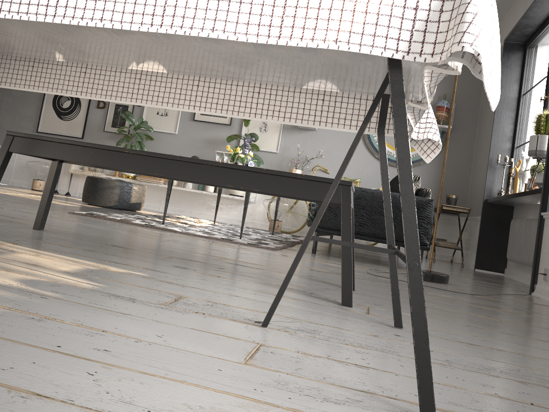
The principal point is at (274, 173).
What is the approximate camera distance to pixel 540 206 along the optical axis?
3482mm

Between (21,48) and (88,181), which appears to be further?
(88,181)

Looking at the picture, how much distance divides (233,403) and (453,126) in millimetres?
6164

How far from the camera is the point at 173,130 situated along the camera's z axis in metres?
7.02

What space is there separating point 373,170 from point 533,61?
7.46 ft

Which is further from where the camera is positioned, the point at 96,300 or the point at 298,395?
the point at 96,300

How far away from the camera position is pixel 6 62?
6.30 feet

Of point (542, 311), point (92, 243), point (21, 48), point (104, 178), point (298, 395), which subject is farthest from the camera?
point (104, 178)

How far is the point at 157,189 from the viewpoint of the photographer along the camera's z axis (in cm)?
699

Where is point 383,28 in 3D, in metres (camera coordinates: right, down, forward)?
(0.19, -0.25, 0.84)

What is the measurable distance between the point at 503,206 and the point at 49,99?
663cm

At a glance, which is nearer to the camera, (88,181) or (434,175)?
(88,181)

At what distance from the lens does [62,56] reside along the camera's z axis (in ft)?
5.85

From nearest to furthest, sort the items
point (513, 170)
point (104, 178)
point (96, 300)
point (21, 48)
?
point (96, 300) → point (21, 48) → point (513, 170) → point (104, 178)

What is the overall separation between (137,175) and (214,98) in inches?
222

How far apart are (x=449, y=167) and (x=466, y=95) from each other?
39.0 inches

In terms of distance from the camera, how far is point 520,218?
4.88 m

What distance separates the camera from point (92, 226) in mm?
3165

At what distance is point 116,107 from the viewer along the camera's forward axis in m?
7.23

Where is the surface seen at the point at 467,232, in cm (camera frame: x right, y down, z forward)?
(242, 73, 595)

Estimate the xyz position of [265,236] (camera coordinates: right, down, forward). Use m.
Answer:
(-0.10, 0.64, 4.82)

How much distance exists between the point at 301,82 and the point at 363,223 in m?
2.31

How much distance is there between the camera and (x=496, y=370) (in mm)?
1183
